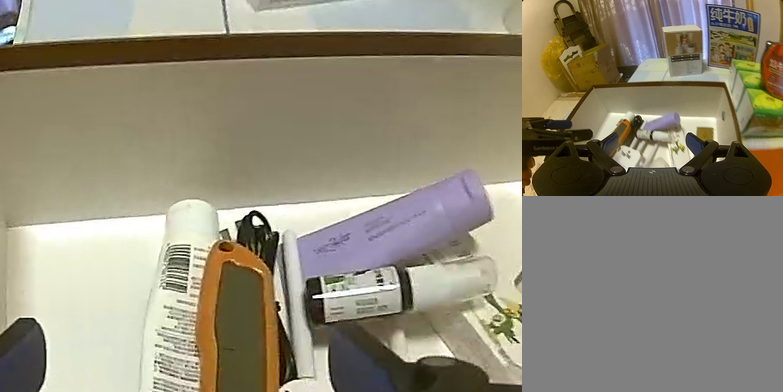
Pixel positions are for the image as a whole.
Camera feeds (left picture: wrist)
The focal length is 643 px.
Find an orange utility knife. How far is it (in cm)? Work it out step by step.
Position in the image: (237, 376)
Endpoints: (200, 373), (279, 374)
Span in the image = √((279 − 200)² + (374 − 373)²) = 79 px
Actual span ≈ 3.1 cm
Depth = focal length × actual span / span in the image = 643 × 3.1 / 79 = 25.2 cm
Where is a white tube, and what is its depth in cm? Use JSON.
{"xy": [176, 316], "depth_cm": 27.4}
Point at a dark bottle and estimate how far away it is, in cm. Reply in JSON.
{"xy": [358, 295], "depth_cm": 27.8}
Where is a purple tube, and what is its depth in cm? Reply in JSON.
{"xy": [396, 225], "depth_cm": 29.4}
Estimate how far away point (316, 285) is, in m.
0.285
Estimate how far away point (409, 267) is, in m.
0.289
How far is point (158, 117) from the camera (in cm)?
29.2
